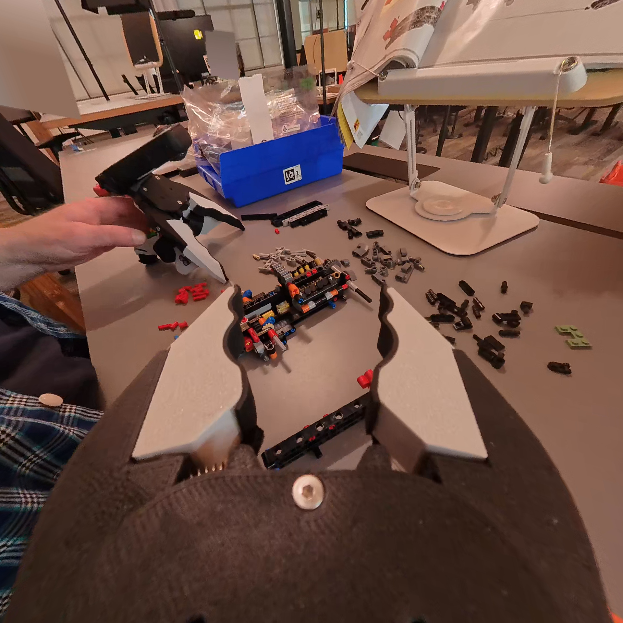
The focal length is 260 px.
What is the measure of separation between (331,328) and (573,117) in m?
4.63

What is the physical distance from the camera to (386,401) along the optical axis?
7.2 centimetres

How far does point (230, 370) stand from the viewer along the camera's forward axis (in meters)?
0.08

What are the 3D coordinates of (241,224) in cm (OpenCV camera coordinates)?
(-12.1, -15.0, 45.1)

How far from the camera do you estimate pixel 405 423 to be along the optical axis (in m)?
0.07

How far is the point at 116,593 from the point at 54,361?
293mm

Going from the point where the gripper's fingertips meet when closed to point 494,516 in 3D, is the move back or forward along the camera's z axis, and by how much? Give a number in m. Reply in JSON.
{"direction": "back", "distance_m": 0.103}

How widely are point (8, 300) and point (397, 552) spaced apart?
1.249 feet

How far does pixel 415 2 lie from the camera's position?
29.8cm

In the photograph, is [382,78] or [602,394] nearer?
[602,394]

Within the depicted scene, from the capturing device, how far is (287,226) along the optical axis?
0.46 metres

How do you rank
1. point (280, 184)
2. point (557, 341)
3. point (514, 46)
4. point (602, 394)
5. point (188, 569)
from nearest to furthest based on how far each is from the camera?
1. point (188, 569)
2. point (602, 394)
3. point (557, 341)
4. point (514, 46)
5. point (280, 184)

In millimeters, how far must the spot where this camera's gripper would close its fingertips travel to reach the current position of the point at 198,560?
125

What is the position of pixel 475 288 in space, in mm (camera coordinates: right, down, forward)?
(187, -26, 298)

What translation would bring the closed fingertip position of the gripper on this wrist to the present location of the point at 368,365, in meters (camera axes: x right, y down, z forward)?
(0.053, 0.065, 0.091)

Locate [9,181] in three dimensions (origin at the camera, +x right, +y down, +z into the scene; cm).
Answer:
(-163.8, -70.4, 142.0)

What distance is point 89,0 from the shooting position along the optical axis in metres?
1.31

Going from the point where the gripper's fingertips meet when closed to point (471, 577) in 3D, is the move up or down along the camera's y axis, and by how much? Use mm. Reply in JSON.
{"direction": "down", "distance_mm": 55}

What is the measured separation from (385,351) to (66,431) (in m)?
0.24

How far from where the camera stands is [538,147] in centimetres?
264.9

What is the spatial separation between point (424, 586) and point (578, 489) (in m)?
0.21

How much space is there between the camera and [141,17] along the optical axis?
161.2 cm

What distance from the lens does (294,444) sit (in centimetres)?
17.8

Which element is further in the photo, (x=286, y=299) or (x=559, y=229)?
(x=559, y=229)

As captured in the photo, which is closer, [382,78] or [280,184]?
[382,78]

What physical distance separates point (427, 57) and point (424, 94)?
41mm

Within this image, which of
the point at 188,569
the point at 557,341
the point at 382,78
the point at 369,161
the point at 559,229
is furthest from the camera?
the point at 369,161
